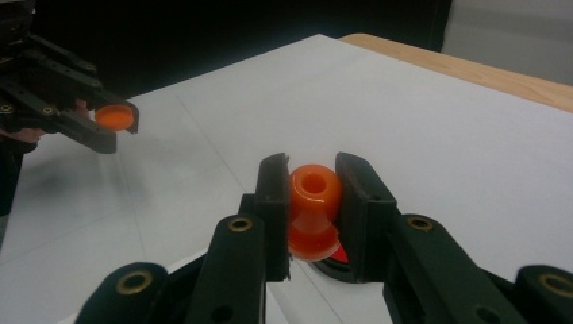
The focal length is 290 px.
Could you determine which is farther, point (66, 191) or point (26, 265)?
point (66, 191)

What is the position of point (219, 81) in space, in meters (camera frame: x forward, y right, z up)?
(0.450, -0.102, 0.123)

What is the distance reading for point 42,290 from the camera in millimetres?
211

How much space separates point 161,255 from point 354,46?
430 mm

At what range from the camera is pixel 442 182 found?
23.7cm

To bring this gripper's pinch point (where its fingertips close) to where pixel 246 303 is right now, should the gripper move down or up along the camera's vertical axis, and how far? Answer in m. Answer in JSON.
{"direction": "down", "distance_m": 0.017}

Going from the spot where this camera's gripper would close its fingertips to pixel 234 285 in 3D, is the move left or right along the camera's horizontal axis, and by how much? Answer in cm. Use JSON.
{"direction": "left", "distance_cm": 1.8}

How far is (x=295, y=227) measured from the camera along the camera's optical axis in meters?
0.094

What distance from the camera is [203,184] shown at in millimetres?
276

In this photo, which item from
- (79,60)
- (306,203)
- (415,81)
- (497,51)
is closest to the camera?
(306,203)

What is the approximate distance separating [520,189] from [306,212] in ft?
0.707

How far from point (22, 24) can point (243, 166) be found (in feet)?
0.665

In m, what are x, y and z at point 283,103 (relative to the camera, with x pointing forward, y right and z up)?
(0.374, -0.004, 0.074)

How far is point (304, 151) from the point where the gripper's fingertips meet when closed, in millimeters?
182

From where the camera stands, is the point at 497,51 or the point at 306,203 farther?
the point at 497,51

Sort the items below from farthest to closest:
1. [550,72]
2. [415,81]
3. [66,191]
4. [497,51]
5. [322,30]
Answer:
1. [497,51]
2. [550,72]
3. [322,30]
4. [415,81]
5. [66,191]

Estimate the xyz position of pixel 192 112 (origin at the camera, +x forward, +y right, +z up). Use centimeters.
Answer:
(38.7, -12.3, 6.5)

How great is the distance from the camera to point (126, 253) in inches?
8.92

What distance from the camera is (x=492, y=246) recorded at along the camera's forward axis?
0.620 ft

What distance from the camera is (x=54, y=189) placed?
0.984 feet

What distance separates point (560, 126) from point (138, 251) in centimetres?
38.4

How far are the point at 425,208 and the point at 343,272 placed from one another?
87mm

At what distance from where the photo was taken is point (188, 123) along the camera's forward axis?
1.208 ft

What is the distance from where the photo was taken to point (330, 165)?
272 mm

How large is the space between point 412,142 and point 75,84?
30.1 centimetres

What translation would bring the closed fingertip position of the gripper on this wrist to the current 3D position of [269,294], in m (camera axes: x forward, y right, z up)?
(0.073, -0.019, -0.078)

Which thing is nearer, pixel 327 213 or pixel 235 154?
pixel 327 213
